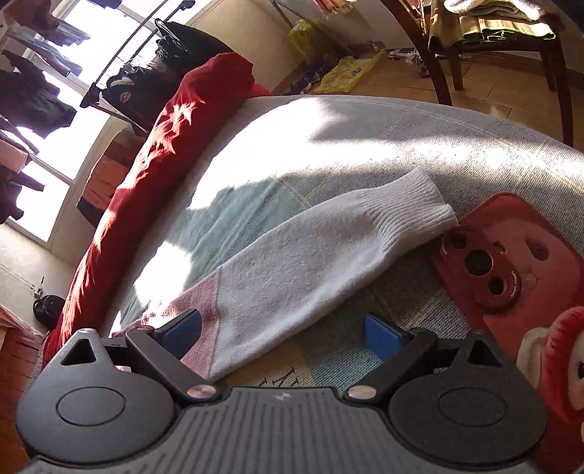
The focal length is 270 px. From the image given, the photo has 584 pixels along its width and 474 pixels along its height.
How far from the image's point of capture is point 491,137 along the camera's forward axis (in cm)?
15.3

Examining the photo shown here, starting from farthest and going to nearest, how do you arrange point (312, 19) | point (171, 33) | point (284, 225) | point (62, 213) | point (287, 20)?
point (62, 213) > point (287, 20) > point (312, 19) > point (171, 33) > point (284, 225)

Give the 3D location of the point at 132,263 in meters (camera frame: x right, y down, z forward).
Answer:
(-0.420, 0.034, 0.676)

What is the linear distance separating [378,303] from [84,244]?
2904 mm

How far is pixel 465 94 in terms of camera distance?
2.480 feet

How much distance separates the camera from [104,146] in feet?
6.202

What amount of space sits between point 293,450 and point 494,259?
0.133 m

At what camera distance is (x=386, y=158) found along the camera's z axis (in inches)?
8.26

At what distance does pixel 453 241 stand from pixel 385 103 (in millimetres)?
221

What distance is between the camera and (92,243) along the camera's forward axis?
78.1 cm

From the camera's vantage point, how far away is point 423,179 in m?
0.162

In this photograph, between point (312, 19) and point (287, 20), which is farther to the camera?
point (287, 20)

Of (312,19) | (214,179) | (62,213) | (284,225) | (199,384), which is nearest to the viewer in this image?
(199,384)

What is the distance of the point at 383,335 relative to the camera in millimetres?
106

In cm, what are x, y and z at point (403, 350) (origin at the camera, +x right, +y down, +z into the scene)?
(3.8, 3.1, 7.5)

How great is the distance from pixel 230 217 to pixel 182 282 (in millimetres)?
113

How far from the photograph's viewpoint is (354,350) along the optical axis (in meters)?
0.144

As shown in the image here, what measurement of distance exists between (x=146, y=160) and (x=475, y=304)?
81.4 cm

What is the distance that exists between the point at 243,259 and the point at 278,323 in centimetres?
8.8

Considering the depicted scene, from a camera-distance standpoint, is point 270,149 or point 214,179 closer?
point 270,149

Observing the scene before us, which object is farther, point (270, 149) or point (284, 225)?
point (270, 149)

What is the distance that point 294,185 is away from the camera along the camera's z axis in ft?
0.877

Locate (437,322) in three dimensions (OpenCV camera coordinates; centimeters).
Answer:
(8.1, 3.7, 12.3)
